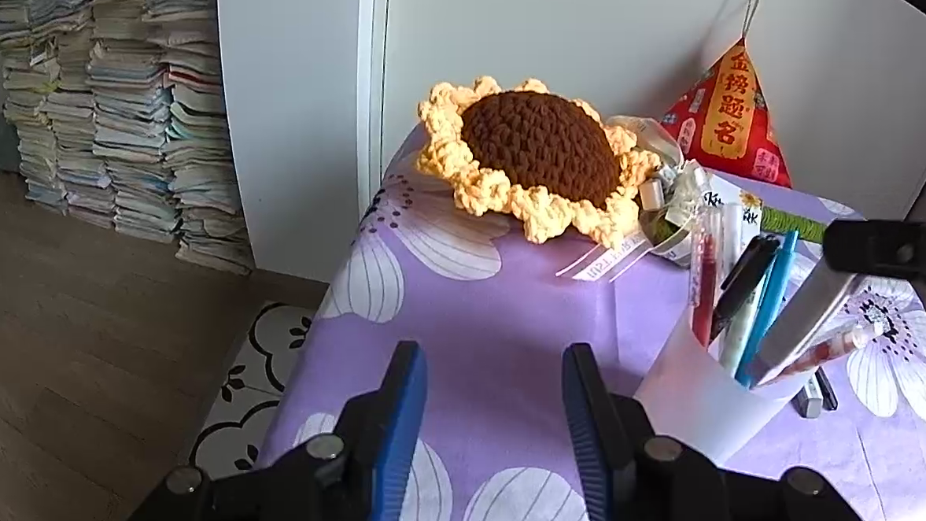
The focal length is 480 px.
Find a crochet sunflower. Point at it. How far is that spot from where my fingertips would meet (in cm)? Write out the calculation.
Where the fingertips would meet: pixel (499, 360), depth ≈ 13.1 cm
Crochet sunflower: pixel (535, 155), depth ≈ 35.2 cm
Ahead = object depth - fingertip depth = 35.2 - 13.1 = 22.1 cm
Right of the fingertips ≈ 2.6 cm
Down from the fingertips ≈ -9.3 cm
Distance = √(ahead² + right² + down²) = √(22.1² + 2.6² + (-9.3)²) = 24.1 cm
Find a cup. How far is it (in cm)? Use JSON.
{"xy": [688, 397], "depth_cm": 19.9}
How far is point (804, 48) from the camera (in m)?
0.60
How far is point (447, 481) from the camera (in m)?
0.22
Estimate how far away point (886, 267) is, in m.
0.12
